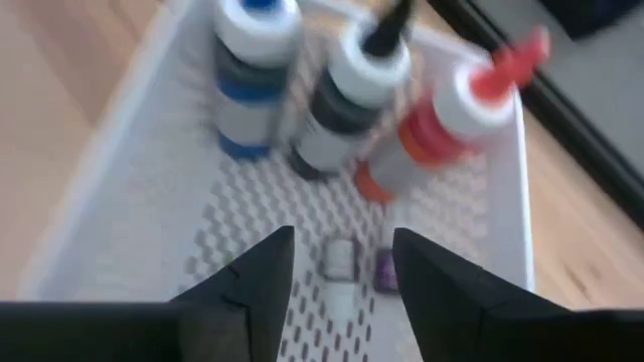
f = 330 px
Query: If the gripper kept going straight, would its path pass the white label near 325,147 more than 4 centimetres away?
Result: nope
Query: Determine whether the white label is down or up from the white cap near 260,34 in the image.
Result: down
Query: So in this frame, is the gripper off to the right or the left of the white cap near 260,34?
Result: right
